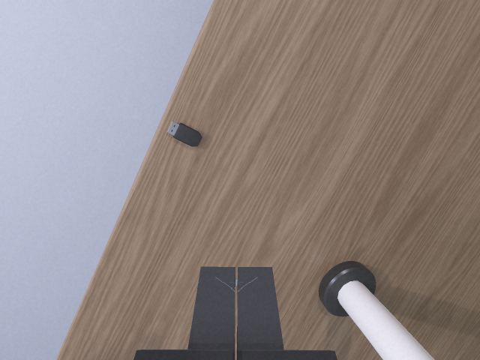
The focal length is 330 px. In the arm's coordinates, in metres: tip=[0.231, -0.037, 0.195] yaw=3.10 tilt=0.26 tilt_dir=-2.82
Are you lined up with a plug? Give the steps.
Plug: at (184, 133)
Spot straight below the gripper: (177, 137)
Gap right in the image ≈ 0.008 m
Gap up in the image ≈ 0.004 m
Image right, in the arm's axes = (cos(yaw), sin(yaw)) = (cos(3.10), sin(3.10)) = (-0.999, 0.042)
Image up, in the arm's axes = (-sin(yaw), cos(yaw)) = (-0.042, -0.999)
Move = gap right × image right + gap up × image up = 0.008 × (-0.999, 0.042) + 0.004 × (-0.042, -0.999) = (-0.008, -0.004) m
Goal = tip + move = (0.231, -0.037) + (-0.008, -0.004) = (0.223, -0.041) m
Distance to move = √((-0.008)² + (-0.004)²) = 0.009 m
Lined up (within 0.02 m)? 0.009 < 0.02, so yes
